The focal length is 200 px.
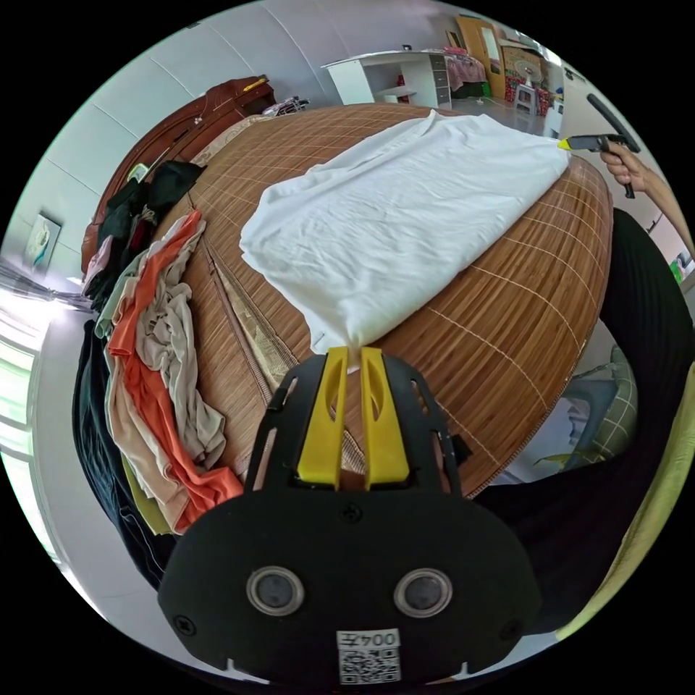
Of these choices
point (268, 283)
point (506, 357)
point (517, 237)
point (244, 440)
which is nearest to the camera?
point (506, 357)

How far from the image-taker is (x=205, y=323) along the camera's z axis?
1.015 feet

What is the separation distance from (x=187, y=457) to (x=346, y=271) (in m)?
0.32

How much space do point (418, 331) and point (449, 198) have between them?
20.7cm

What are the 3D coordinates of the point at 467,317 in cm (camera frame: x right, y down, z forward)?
(10.0, -3.2, 15.8)

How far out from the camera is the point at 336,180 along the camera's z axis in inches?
10.56

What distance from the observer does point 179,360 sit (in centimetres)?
26.6

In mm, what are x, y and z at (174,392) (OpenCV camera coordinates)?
(-278, 60, 245)

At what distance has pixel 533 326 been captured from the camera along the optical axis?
0.435ft

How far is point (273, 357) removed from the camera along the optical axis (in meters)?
0.24

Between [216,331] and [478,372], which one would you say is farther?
[216,331]

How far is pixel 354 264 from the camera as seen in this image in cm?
22.2

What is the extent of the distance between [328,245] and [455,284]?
0.17 meters

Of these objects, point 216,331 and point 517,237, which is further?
point 216,331

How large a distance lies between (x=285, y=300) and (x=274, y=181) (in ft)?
1.22

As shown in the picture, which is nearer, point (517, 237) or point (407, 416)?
point (407, 416)

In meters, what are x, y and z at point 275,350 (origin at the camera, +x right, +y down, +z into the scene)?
(-0.093, -0.005, 0.242)

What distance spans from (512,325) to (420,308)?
8.4 cm

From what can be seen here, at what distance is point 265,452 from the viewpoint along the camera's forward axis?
0.216ft

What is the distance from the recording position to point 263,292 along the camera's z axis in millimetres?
274

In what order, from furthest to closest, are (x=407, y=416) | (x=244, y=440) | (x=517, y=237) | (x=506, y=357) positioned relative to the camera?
(x=244, y=440) > (x=517, y=237) > (x=506, y=357) > (x=407, y=416)

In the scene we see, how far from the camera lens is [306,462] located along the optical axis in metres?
0.06

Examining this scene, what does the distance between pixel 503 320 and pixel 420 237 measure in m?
0.13
